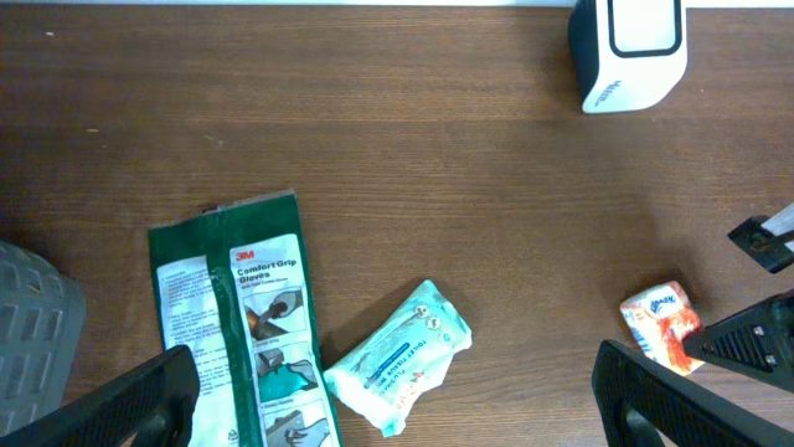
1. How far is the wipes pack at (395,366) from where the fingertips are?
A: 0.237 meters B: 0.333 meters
A
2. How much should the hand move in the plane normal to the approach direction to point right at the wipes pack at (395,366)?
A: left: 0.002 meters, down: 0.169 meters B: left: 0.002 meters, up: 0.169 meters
A
